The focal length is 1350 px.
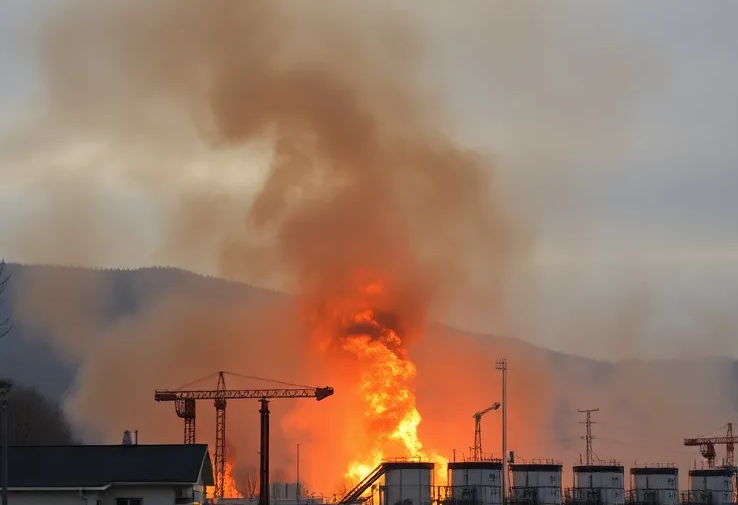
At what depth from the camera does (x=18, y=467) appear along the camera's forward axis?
2536 inches

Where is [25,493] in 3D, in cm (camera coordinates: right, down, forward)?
(-1570, 1105, 6257)

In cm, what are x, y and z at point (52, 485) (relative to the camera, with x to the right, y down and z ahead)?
(-1440, 1063, 6220)

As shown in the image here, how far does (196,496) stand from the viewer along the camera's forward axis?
221 feet

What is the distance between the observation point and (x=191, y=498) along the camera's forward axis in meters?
66.1

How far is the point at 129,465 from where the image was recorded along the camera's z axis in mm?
64523

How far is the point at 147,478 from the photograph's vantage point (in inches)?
2485

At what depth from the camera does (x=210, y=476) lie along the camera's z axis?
232 ft

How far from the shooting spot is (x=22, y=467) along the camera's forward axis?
64.4 metres

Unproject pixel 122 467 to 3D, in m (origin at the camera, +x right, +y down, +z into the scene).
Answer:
(-11.62, 10.16, 64.32)

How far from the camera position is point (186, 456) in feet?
214

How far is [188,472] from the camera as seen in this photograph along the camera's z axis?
63.2 m
